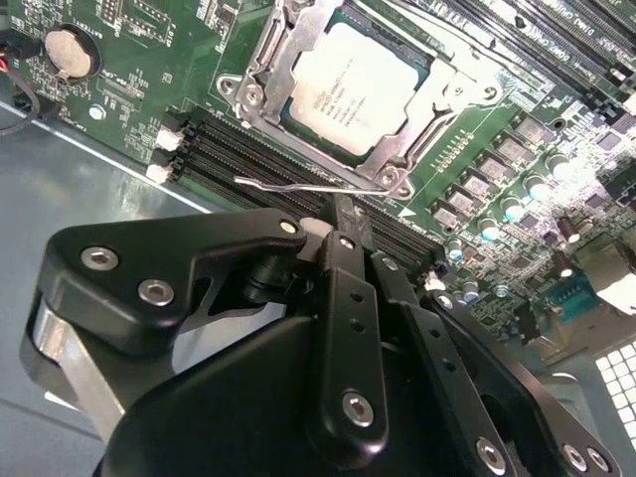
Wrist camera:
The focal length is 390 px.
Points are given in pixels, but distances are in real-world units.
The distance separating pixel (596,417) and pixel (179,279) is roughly 197 millimetres.
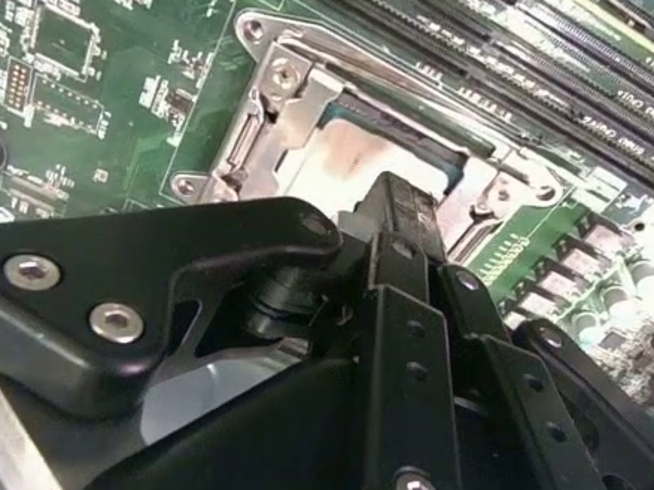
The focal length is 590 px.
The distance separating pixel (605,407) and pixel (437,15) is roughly 99 millimetres.
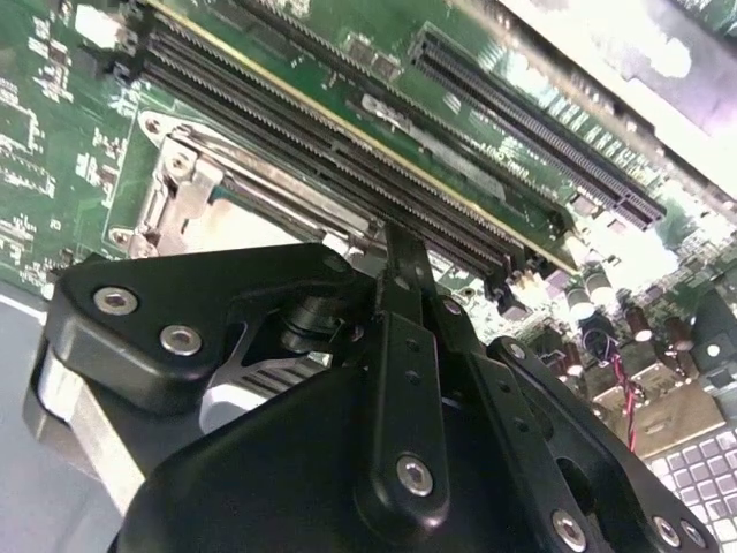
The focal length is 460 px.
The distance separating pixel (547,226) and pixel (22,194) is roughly 195 millimetres.
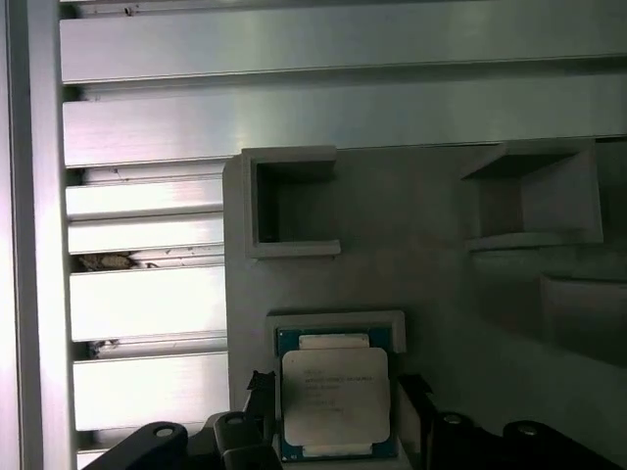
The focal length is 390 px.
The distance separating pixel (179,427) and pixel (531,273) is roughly 156 millimetres.
